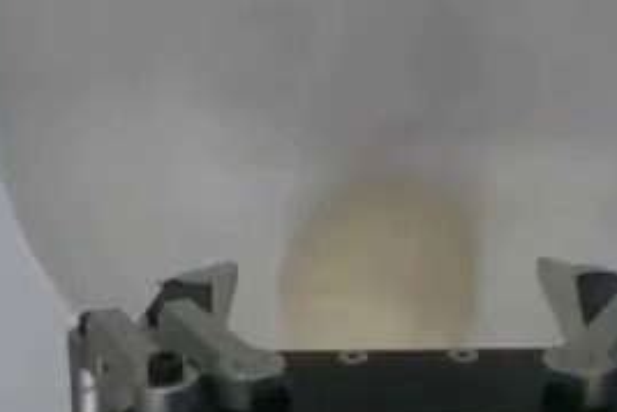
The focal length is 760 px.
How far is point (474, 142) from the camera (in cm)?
31.6
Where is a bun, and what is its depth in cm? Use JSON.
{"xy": [377, 265], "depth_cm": 31.2}
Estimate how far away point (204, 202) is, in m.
0.299
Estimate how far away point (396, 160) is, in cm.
31.0
